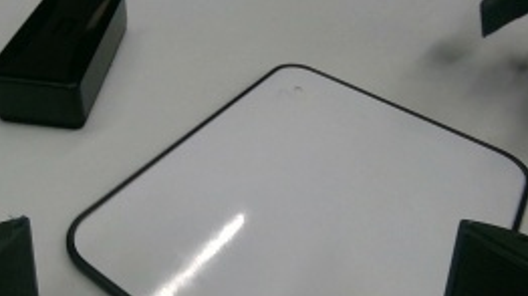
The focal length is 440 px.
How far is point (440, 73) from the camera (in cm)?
31.7
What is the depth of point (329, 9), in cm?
37.4
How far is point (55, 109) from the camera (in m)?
0.231
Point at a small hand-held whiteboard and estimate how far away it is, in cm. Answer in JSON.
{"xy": [269, 242], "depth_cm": 19.4}
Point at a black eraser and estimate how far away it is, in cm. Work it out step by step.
Position in the image: (45, 75)
Edges: (16, 34), (106, 74)
Apparent span = √((106 - 16)² + (74 - 34)²) = 98 px
True span ≈ 5.5 cm
Depth = focal length × true span / apparent span = 440 × 5.5 / 98 = 24.7 cm
